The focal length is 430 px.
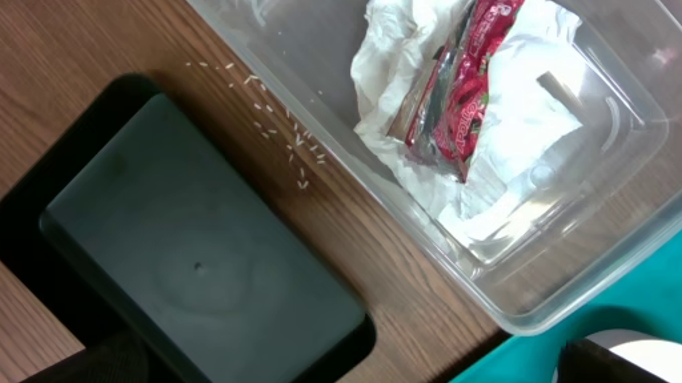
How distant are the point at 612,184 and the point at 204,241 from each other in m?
0.324

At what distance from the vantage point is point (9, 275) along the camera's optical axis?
383 millimetres

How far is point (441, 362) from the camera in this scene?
1.156 ft

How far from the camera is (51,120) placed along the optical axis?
0.363m

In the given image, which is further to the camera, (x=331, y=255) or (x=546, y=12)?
(x=331, y=255)

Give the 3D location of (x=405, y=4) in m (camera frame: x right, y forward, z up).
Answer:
(0.043, 0.291, 0.125)

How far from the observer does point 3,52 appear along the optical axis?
0.361m

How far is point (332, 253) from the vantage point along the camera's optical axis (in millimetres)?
352

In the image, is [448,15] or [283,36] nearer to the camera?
[448,15]

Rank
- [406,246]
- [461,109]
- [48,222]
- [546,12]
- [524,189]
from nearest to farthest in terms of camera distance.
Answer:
[461,109]
[546,12]
[524,189]
[406,246]
[48,222]

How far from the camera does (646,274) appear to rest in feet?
1.072

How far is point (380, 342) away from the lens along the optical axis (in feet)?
1.169

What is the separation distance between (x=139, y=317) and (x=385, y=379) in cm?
21.8

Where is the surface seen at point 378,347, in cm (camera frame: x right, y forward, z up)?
(3.2, 35.7, -13.1)

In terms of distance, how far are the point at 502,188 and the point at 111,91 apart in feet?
1.024

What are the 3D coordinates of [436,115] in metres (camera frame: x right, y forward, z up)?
(0.059, 0.267, 0.047)

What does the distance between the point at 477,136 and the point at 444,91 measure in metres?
0.046

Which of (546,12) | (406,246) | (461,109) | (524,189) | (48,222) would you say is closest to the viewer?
(461,109)

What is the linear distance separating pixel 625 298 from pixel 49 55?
0.500 metres

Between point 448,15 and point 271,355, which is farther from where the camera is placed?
point 271,355

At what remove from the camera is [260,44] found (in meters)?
0.327

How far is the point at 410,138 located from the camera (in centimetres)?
26.4

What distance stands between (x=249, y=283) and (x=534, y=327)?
223 millimetres
